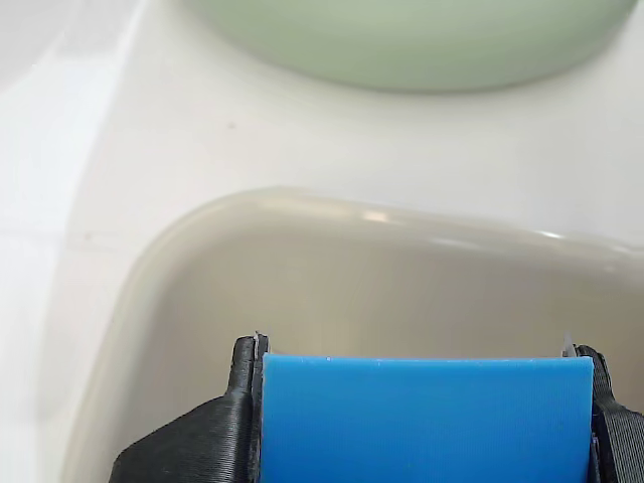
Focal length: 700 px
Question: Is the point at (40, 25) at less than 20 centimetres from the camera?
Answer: no

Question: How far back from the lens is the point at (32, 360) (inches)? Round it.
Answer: I'd estimate 11 inches.

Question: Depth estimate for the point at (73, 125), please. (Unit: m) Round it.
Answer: It's about 0.33 metres away.

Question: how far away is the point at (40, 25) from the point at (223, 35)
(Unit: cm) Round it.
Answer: Around 13 centimetres, point to point.

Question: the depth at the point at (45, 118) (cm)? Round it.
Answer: 34 centimetres from the camera.

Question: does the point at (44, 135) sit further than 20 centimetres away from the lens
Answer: yes

